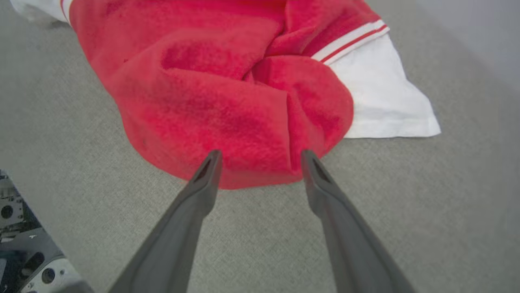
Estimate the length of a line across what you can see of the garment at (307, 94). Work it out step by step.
Physical span ≈ 27.4 cm
Edges: (111, 94), (421, 94)
Apparent span = 421 − 111 = 310 px
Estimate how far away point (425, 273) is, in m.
0.165
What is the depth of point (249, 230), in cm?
16.5
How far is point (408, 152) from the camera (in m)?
0.186
